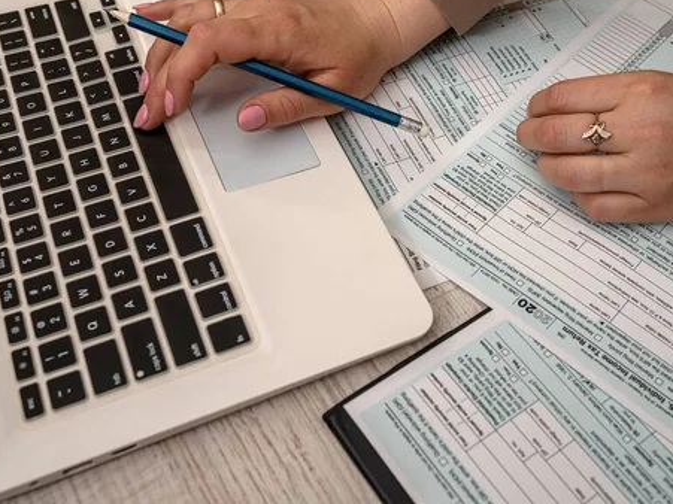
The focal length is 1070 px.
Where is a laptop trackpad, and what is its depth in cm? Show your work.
Pixel: (242, 145)
Edges: (200, 81), (284, 176)
Size in the image = sqrt((284 - 200)^2 + (176 - 81)^2) = 127 px
Actual size: about 8.0 cm
Distance from the camera = focal length * actual size / size in the image = 1070 * 8.0 / 127 = 67.4 cm
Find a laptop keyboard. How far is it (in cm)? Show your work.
Pixel: (84, 209)
Edges: (21, 9), (138, 382)
Size in the image = sqrt((138 - 21)^2 + (382 - 9)^2) = 391 px
Actual size: about 22.9 cm
Distance from the camera = focal length * actual size / size in the image = 1070 * 22.9 / 391 = 62.7 cm
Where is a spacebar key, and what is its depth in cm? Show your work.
Pixel: (163, 167)
Edges: (132, 99), (185, 215)
Size in the image = sqrt((185 - 132)^2 + (215 - 99)^2) = 128 px
Actual size: about 7.8 cm
Distance from the camera = focal length * actual size / size in the image = 1070 * 7.8 / 128 = 65.2 cm
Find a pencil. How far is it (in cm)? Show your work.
Pixel: (282, 78)
Edges: (106, 9), (429, 131)
Size in the image = sqrt((429 - 106)^2 + (131 - 9)^2) = 345 px
Actual size: about 21.9 cm
Distance from the camera = focal length * actual size / size in the image = 1070 * 21.9 / 345 = 67.9 cm
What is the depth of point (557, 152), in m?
0.68
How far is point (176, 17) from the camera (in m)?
0.71
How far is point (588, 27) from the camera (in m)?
0.77
